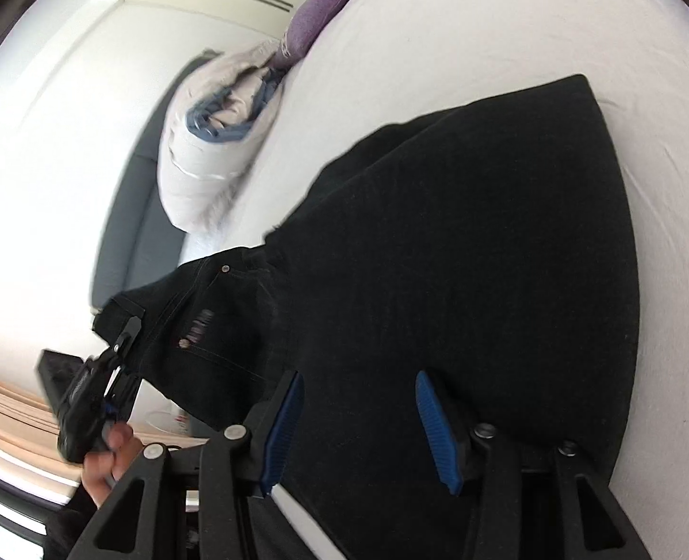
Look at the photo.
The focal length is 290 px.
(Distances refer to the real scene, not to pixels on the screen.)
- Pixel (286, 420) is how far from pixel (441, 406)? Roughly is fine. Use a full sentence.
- Between pixel (441, 406) and pixel (286, 420), the distance is 6 centimetres.
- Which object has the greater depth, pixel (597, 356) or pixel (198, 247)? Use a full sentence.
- In terms of distance to the camera, between pixel (597, 356) and pixel (198, 247) the larger belongs to pixel (198, 247).
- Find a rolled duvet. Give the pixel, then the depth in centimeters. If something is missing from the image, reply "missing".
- (214, 150), 71 centimetres
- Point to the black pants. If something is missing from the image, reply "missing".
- (453, 264)
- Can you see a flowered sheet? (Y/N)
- N
